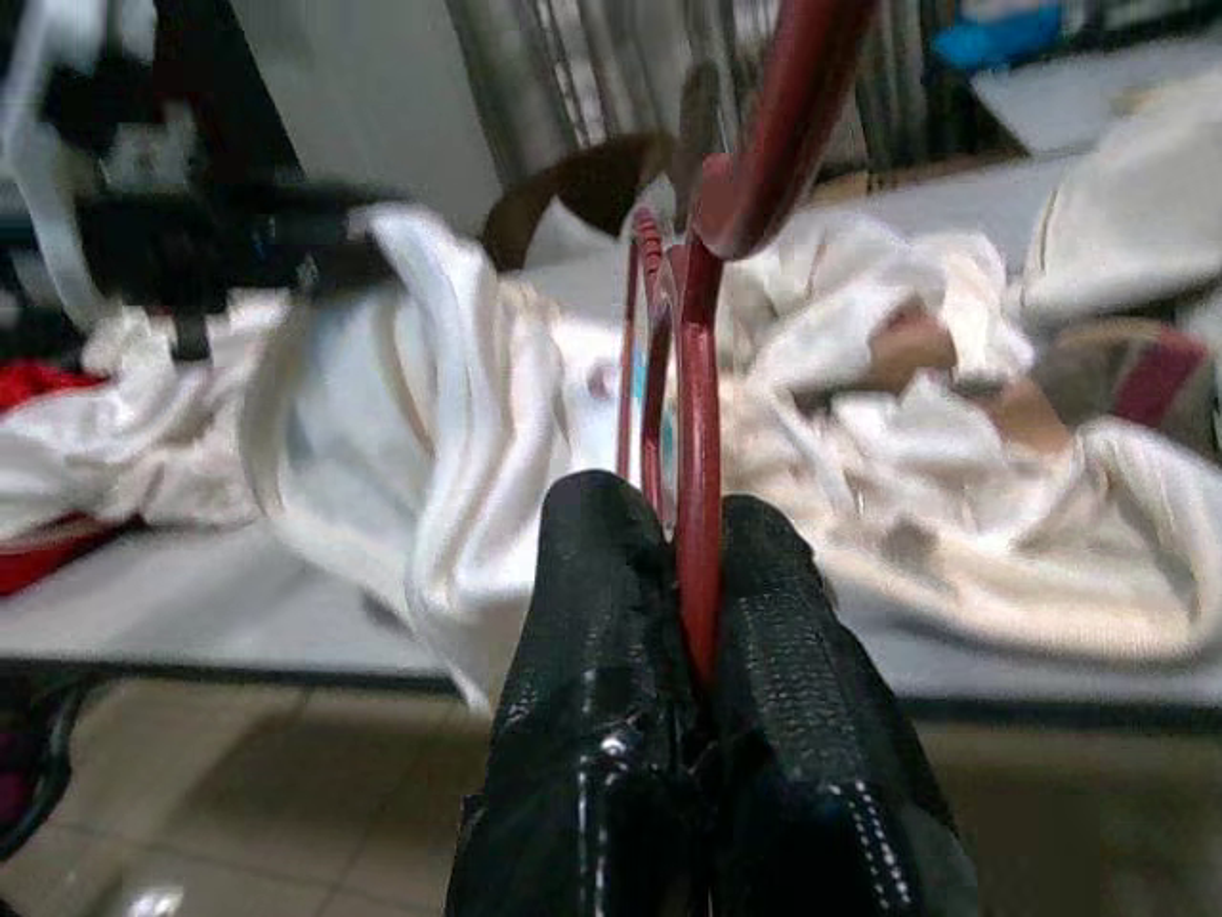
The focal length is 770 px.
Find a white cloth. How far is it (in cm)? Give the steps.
Position in the image: (417, 405)
Opposite edges: (349, 577), (526, 287)
Apparent size = sqrt((526 - 349)^2 + (577 - 287)^2) = 340 px
True size ≈ 13.9 cm
Depth = focal length * true size / apparent size = 770 * 13.9 / 340 = 31.5 cm
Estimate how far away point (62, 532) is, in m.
0.527
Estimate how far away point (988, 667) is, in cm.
22.9
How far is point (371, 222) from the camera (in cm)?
28.2
